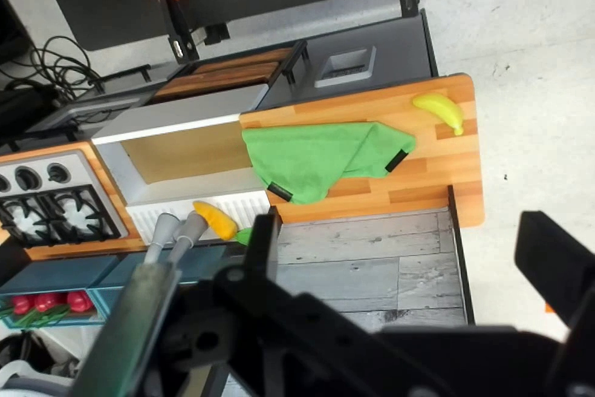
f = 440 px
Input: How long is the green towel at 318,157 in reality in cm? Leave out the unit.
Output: 26.6
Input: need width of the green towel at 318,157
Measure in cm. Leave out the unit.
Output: 11.3
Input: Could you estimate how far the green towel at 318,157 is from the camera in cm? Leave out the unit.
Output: 76.4
